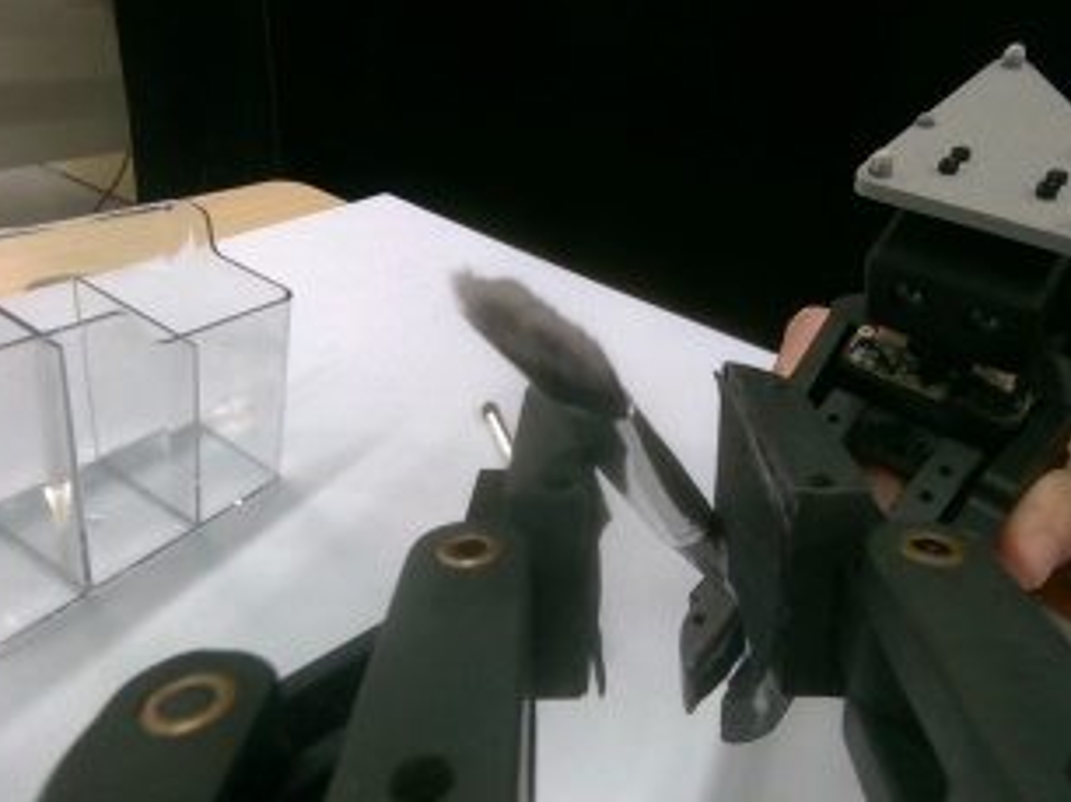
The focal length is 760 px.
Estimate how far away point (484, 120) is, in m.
1.132
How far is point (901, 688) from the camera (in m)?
0.065
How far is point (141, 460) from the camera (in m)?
0.240
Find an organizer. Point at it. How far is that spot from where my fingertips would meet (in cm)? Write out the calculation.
Where the fingertips would meet: at (650, 432), depth ~ 11.4 cm
Organizer: at (68, 348), depth ~ 20.1 cm
Forward = object depth - fingertip depth = 20.1 - 11.4 = 8.7 cm
Right of the fingertips ~ -14.7 cm
Down from the fingertips ~ -1.7 cm
Total distance = sqrt(forward**2 + right**2 + down**2) = sqrt(8.7**2 + (-14.7)**2 + (-1.7)**2) = 17.2 cm
